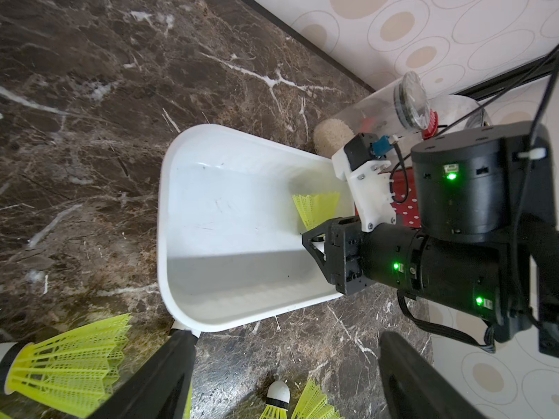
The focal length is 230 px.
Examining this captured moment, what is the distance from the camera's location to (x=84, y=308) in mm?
190

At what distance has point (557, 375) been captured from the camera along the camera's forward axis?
1.550 feet

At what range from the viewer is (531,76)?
507mm

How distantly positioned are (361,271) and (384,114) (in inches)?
7.58

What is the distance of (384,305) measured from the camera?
46.7cm

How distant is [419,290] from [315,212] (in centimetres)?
15.0

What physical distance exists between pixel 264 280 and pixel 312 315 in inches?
4.06

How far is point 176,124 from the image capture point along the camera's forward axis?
0.251m

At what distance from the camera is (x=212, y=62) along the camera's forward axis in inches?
11.23

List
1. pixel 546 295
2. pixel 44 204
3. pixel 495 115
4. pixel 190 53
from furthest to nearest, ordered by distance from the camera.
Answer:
pixel 495 115
pixel 190 53
pixel 44 204
pixel 546 295

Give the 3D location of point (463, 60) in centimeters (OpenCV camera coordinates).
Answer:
(40.6, -30.8, 50.5)

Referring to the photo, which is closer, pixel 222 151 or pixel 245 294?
pixel 222 151

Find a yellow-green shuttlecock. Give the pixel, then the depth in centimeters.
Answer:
(315,206), 30.6 centimeters

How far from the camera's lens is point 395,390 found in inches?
3.15

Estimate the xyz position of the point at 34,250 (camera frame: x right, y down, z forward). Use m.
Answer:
(-0.179, 0.028, 0.176)

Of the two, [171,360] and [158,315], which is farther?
[158,315]

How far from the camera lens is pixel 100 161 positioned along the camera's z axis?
0.677 feet

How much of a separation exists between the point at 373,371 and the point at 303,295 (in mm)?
274
